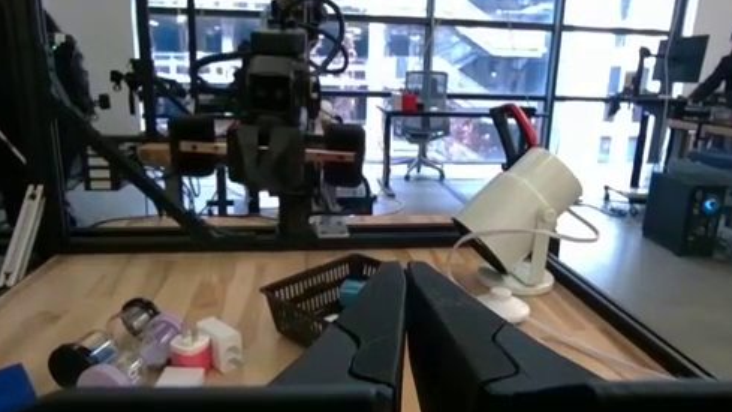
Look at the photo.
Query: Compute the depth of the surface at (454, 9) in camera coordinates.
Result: 4.42 m or so.
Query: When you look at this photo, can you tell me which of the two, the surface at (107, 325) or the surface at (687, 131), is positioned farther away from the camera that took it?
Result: It's the surface at (687, 131).
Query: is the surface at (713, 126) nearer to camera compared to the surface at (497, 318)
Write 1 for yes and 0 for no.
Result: 0
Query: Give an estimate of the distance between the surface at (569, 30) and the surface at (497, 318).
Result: The distance is about 5.08 m.
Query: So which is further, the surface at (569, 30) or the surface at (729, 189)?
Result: The surface at (569, 30), I'd say.
